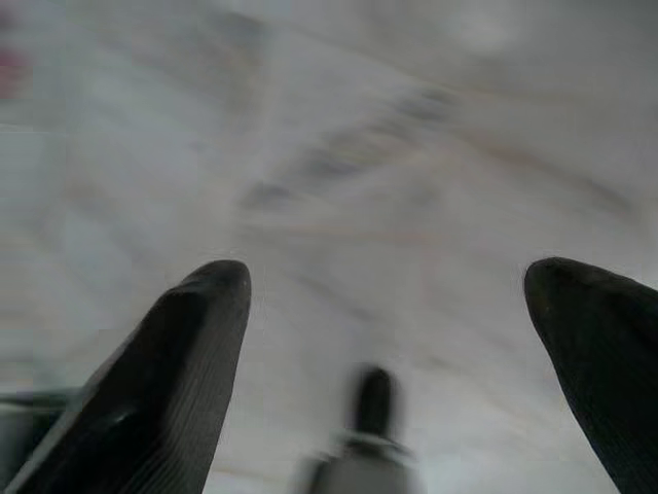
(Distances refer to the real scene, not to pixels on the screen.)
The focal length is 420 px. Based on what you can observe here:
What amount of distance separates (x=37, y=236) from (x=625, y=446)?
3.095 feet

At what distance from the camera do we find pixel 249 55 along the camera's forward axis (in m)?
0.769

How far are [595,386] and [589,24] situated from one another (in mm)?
953

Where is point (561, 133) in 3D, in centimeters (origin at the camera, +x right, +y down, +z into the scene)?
(43.7, -20.9, 76.9)

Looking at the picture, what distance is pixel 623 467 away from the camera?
0.217ft

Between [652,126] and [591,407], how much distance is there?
92.3cm

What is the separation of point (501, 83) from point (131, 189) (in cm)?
71.6

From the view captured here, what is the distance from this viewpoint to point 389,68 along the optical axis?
755mm

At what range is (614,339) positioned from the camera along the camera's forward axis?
0.233ft

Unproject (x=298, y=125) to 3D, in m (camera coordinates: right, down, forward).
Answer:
(-0.051, -0.216, 0.747)

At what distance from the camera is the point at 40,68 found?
2.703 ft

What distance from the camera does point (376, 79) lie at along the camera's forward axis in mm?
753

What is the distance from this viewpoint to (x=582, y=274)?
81 millimetres

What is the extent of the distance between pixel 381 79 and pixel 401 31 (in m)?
0.102

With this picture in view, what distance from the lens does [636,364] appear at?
0.068 meters

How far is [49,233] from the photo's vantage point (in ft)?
2.589

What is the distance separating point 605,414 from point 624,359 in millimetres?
11

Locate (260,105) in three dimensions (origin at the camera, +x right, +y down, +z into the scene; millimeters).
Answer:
(-121, -254, 757)
